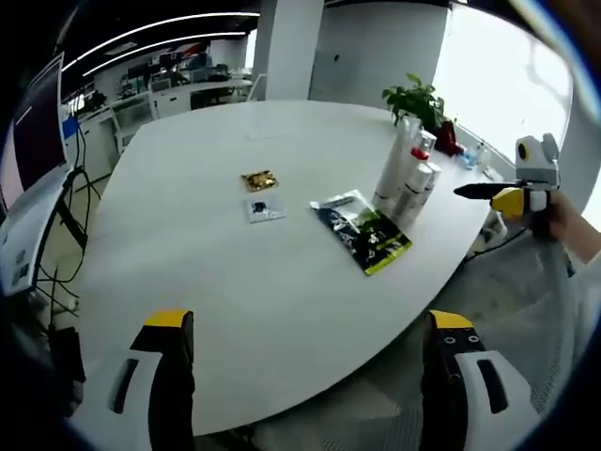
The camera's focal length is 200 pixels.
How far from the camera would you say the spot at pixel (410, 128) is? Tell me briefly.
=> It's 255 millimetres away.
farther from camera: the spot at pixel (315, 62) or the spot at pixel (429, 90)? Tell me briefly.
=> Looks like the spot at pixel (315, 62).
Distance of the spot at pixel (295, 250) from the lens? Tell me briefly.
=> 278 millimetres or so.
